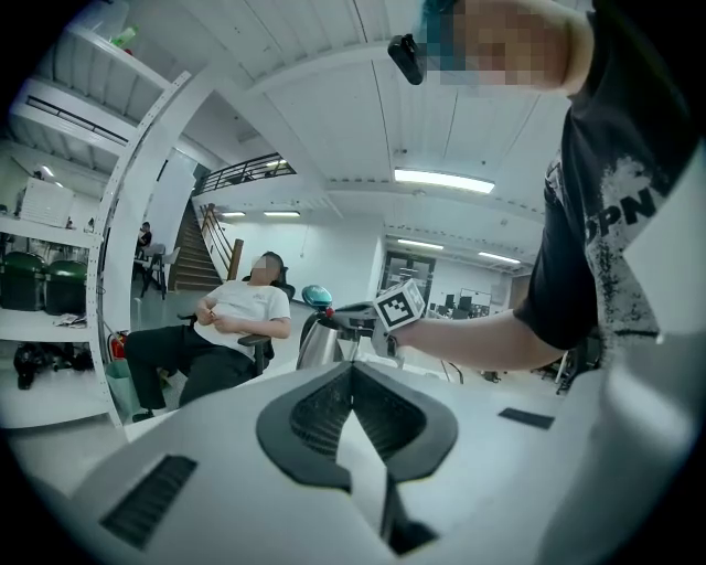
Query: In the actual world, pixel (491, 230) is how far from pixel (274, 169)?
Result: 5.39 metres
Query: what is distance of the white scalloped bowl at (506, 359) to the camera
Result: not in view
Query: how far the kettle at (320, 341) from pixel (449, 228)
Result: 4.39 metres
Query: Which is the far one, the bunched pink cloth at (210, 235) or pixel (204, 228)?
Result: no bunched pink cloth in view
